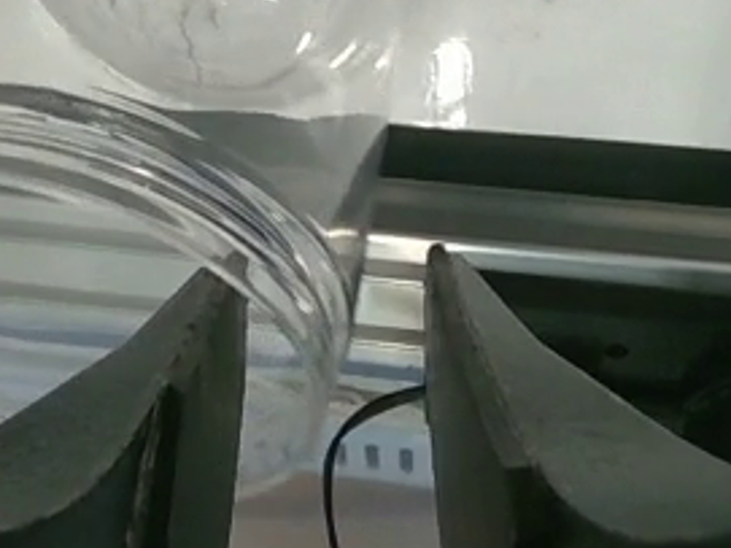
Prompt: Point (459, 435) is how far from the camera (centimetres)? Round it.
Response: Roughly 10 centimetres from the viewpoint.

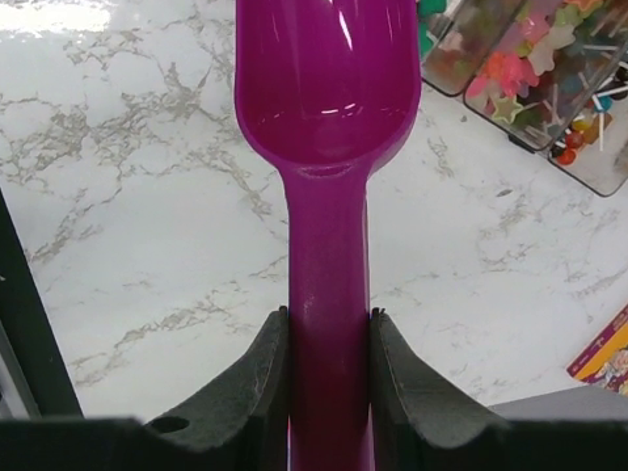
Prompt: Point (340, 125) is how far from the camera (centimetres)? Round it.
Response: Roughly 16 centimetres from the viewpoint.

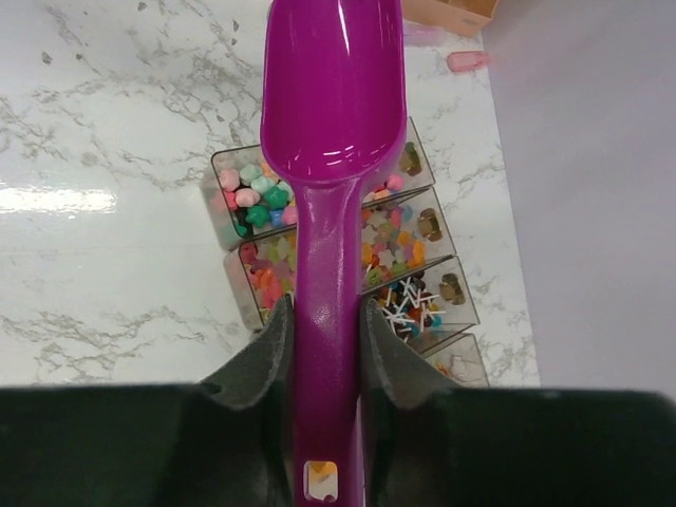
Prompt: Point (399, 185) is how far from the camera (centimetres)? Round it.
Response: Roughly 47 centimetres from the viewpoint.

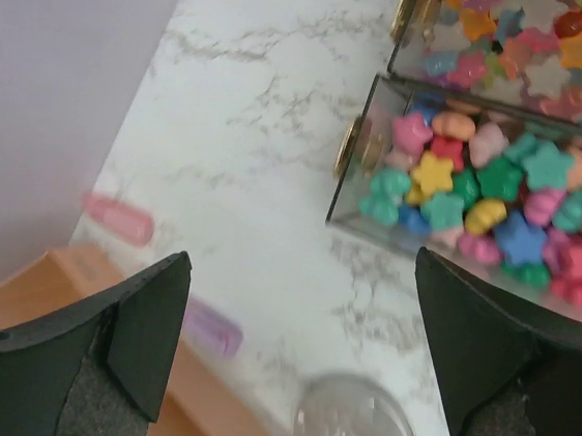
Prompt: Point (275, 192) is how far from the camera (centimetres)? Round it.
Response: Roughly 30 centimetres from the viewpoint.

